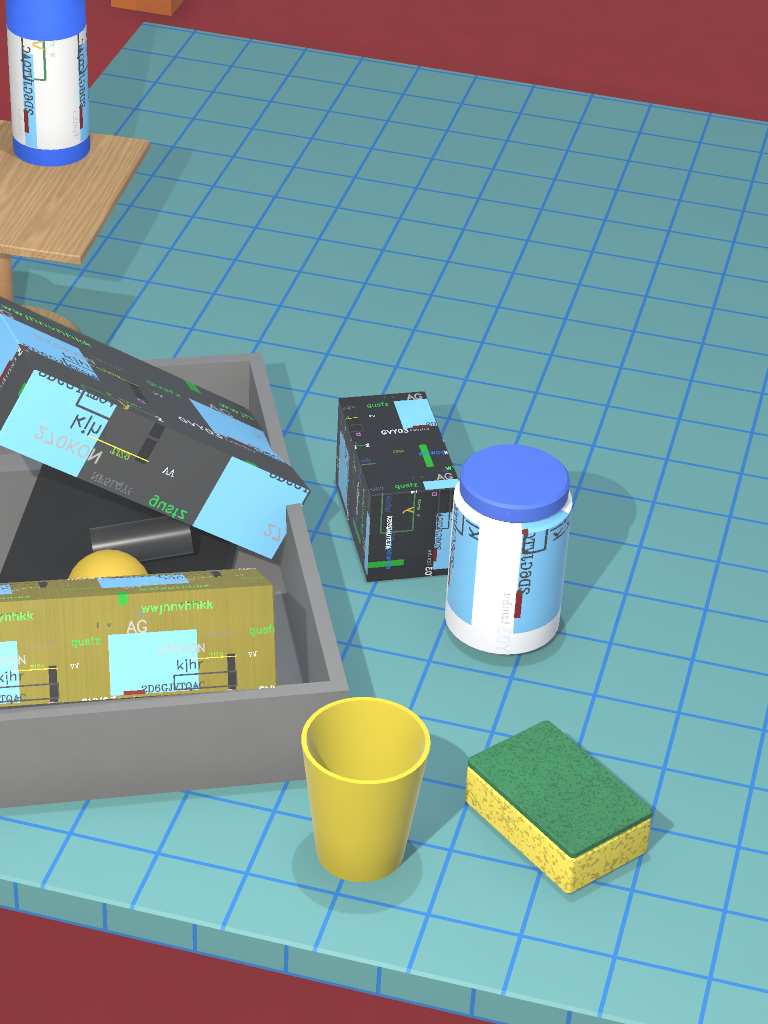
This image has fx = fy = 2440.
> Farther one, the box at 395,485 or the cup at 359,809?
box
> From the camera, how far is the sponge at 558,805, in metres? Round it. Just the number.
1.5
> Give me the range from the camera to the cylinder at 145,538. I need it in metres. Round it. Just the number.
1.7
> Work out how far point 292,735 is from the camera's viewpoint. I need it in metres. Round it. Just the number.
1.6
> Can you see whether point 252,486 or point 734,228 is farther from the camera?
point 734,228
